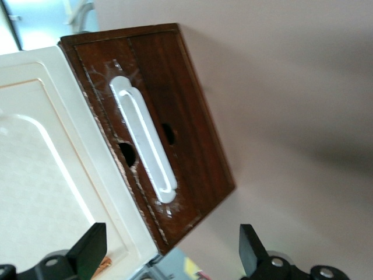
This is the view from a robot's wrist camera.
Tell me how far the end effector's fingertips are from the white bar handle at (x=144, y=141). No need to be exact.
Answer:
Around 19 cm.
